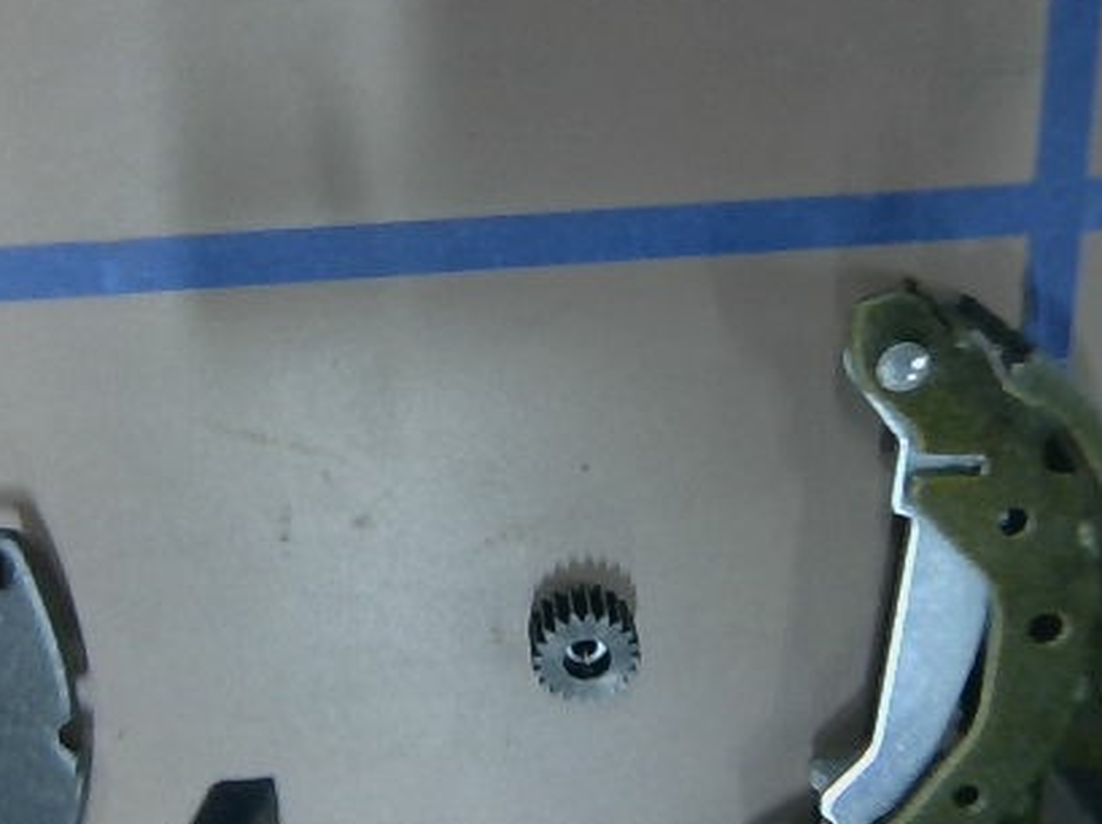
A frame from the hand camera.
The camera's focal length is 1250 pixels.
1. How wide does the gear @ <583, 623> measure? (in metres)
0.021
